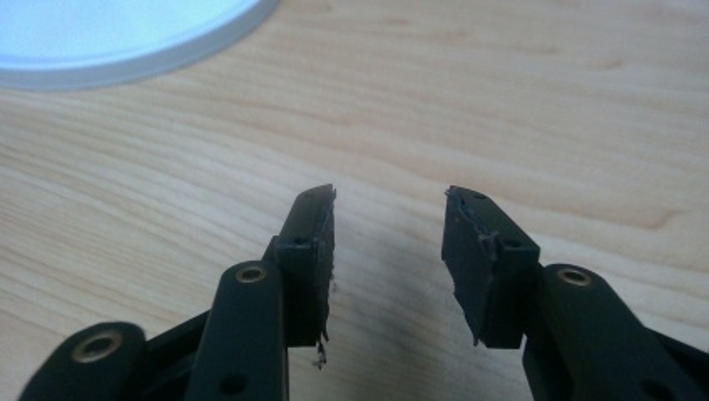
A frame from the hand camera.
**Let me know the depth of pixel (x=388, y=22).
1. 0.085 metres 2. 0.136 metres 3. 0.346 metres 4. 0.217 metres**
4

**For pixel (x=129, y=76) and pixel (x=345, y=361), whose distance to the camera is larger?
1. pixel (x=345, y=361) 2. pixel (x=129, y=76)**
2

**Find the distance between pixel (x=74, y=326) and the camera.
1. 0.113 metres 2. 0.232 metres 3. 0.476 metres 4. 0.055 metres**
1

**Distance of pixel (x=494, y=284) from the lens?
1. 0.249 metres 2. 0.136 metres 3. 0.041 metres 4. 0.074 metres**
4

**Estimate how far from the lens pixel (x=392, y=229) is.
1. 0.272 metres 2. 0.134 metres**
2

